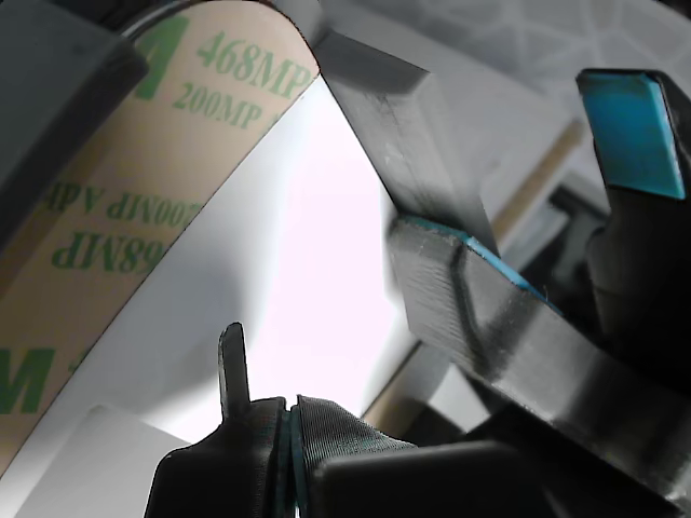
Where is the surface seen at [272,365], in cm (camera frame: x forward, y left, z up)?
(14.6, 1.7, -1.8)

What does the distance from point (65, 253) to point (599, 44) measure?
7.261 feet

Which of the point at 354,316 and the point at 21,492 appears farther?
the point at 354,316

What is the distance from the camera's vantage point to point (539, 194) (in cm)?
163.6

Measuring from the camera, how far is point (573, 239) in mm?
2060

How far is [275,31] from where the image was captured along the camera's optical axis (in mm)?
99

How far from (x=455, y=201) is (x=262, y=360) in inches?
1.87

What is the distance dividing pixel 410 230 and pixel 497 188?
1537mm

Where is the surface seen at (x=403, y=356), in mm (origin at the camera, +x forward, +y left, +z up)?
(192, -12, -21)

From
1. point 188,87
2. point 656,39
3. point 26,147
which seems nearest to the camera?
point 26,147

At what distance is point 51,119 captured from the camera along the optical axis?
0.065m

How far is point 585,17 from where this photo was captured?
204.9 centimetres

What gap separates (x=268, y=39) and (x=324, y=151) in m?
0.030

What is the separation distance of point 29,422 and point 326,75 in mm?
71

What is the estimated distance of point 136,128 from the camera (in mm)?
89

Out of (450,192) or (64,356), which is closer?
(64,356)

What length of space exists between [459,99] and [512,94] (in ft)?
0.455

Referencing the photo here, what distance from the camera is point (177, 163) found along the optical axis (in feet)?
0.323

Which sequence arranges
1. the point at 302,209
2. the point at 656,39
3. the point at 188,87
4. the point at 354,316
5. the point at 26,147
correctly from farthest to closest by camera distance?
1. the point at 656,39
2. the point at 354,316
3. the point at 302,209
4. the point at 188,87
5. the point at 26,147

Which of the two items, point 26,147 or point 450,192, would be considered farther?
point 450,192

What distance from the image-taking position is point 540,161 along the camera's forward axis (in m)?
1.670

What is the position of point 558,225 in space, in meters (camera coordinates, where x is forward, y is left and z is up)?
(2.060, -0.572, 0.147)

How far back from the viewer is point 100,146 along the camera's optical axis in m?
0.086
